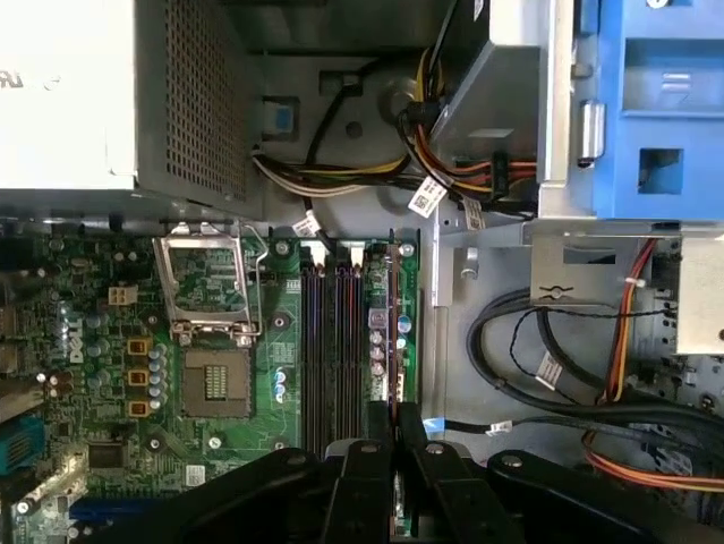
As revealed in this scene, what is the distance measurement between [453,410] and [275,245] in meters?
0.150

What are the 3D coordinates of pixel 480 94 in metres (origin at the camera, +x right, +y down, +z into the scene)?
(0.040, -0.059, 0.150)

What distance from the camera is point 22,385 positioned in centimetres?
25.6

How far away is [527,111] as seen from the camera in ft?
0.550

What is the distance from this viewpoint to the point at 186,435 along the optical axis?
26.5 cm

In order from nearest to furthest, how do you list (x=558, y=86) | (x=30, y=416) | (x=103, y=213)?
(x=558, y=86), (x=103, y=213), (x=30, y=416)

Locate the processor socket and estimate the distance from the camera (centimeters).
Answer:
[216, 380], 26.2 centimeters

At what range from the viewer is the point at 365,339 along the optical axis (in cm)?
25.7

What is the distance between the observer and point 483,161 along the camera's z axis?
25.1 cm

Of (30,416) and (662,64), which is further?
(30,416)

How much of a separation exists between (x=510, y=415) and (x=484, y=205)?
13.4 cm

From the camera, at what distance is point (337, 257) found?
246 mm

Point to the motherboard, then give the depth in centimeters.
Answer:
(113, 341), 26.2 centimeters

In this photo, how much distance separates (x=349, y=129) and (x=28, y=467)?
27.7 centimetres

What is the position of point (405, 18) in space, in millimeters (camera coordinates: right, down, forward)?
(20, -120, 212)

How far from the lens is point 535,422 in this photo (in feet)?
0.832

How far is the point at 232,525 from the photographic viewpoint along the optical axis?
0.286ft

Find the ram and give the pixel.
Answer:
(393, 329)

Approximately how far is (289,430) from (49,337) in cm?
15.3

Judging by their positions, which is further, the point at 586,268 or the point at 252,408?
the point at 252,408
